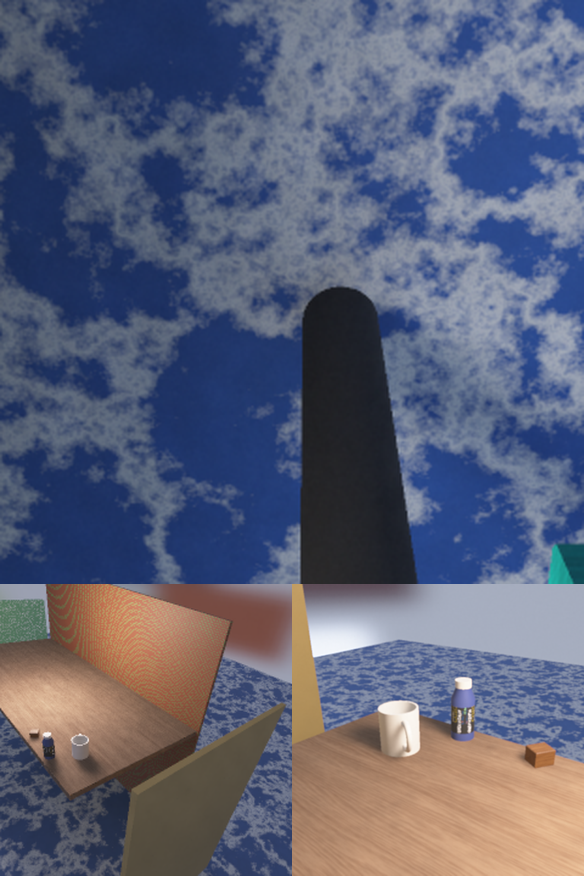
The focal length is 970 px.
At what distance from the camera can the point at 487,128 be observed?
1054mm

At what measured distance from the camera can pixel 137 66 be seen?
1.03 meters

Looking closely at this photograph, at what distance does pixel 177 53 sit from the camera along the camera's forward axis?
102.5cm

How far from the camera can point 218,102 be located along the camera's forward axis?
104.6 centimetres

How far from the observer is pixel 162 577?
4.338 feet
